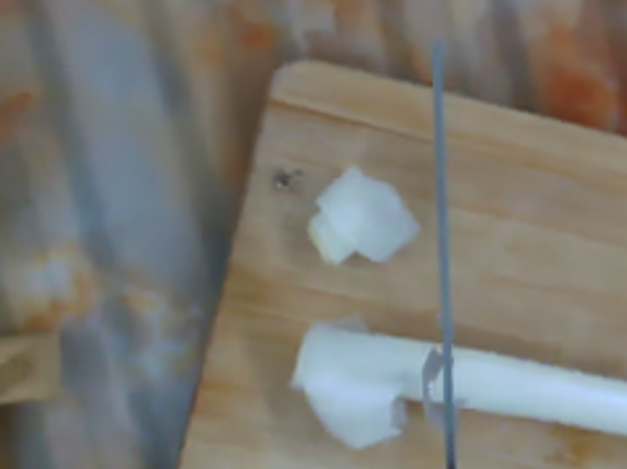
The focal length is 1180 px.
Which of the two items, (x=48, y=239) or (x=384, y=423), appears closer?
(x=384, y=423)

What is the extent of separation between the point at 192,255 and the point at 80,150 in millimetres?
54

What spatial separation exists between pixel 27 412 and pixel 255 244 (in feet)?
0.347

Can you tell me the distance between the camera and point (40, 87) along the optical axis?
1.426 feet

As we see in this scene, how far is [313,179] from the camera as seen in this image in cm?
41.6

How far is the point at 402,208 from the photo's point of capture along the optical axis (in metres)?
0.404

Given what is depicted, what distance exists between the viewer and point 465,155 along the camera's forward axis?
1.353 ft

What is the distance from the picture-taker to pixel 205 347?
0.441 m

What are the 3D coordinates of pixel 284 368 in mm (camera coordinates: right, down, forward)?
(-10, 47, 423)

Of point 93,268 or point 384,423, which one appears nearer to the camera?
point 384,423

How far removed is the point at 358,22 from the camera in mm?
426

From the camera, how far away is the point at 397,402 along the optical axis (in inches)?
16.00

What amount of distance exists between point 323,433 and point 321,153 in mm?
100

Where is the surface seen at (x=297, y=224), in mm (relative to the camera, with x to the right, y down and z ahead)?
(-5, -4, 418)

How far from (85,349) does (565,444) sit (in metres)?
0.177

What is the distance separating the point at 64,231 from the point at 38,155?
1.12 inches

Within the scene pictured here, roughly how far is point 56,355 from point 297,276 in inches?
3.65

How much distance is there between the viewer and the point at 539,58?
424 mm

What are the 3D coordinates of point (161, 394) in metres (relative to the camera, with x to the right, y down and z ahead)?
(-0.055, 0.058, 0.444)

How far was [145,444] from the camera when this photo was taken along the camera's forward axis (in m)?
0.447
